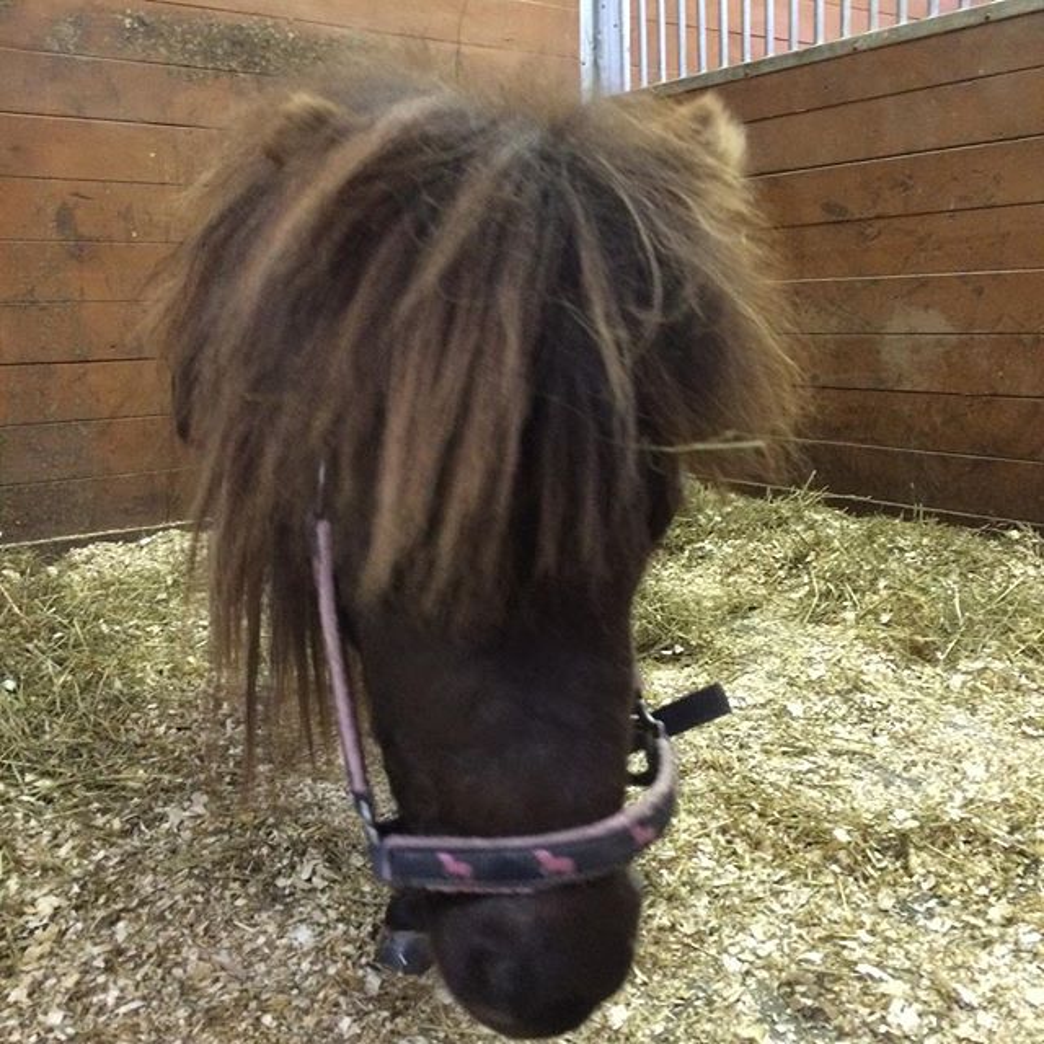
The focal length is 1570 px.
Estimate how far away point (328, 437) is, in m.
0.664
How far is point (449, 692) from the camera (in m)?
0.666
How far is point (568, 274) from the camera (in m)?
0.664
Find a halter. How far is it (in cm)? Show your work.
Position in the image: (508, 850)
Edge pixels: (341, 746), (658, 837)
Size in the image = √((658 - 341)² + (837 - 746)²) = 330 px
True size ≈ 14.0 cm
Depth = focal length × true size / size in the image = 1570 × 14.0 / 330 = 66.6 cm
